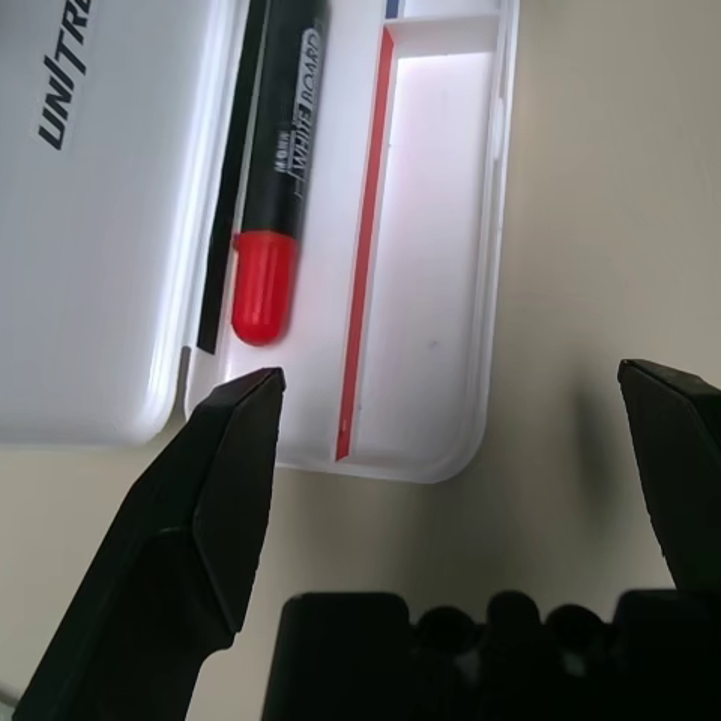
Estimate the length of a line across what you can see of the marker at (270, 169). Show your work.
Real size ≈ 1.8 cm
Edges: (249, 167), (307, 175)
Apparent size = sqrt((307 - 249)^2 + (175 - 167)^2) = 59 px
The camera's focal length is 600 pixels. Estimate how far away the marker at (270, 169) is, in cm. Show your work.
Distance = focal length * real size / apparent size = 600 * 1.8 / 59 = 18.3 cm
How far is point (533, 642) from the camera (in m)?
0.07
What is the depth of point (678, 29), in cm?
17.2
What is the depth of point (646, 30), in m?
0.17
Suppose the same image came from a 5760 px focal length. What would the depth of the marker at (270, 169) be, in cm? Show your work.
Distance = focal length * real size / apparent size = 5760 * 1.8 / 59 = 175.7 cm
